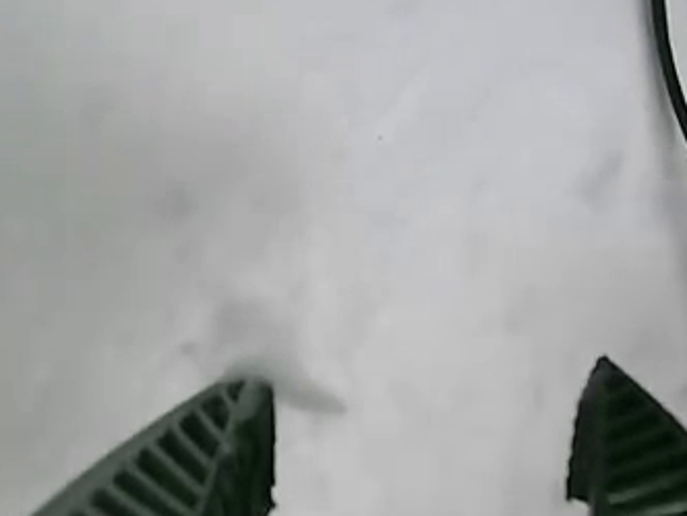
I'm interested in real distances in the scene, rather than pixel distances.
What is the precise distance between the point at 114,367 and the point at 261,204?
0.134 ft

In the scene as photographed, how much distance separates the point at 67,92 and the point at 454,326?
0.088m

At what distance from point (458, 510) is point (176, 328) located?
6.4cm

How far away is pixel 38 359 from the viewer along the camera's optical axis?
16.5 cm

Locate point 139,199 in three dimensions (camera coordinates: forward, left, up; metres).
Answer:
(0.173, 0.038, 0.011)

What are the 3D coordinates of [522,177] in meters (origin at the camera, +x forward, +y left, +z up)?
(0.198, -0.038, 0.017)

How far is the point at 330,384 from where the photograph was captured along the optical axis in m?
0.180

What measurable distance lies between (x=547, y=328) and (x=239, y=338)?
0.064 meters

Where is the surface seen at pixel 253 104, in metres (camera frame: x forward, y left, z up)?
(0.183, 0.018, 0.030)

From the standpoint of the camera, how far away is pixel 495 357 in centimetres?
19.1

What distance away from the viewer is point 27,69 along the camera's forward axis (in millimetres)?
171

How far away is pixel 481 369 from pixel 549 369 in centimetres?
1.5

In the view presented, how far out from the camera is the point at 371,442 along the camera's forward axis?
181mm

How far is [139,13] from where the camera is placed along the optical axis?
179mm

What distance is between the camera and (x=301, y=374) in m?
0.178

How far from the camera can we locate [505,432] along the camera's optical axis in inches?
7.44

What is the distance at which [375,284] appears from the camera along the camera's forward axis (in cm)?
18.5
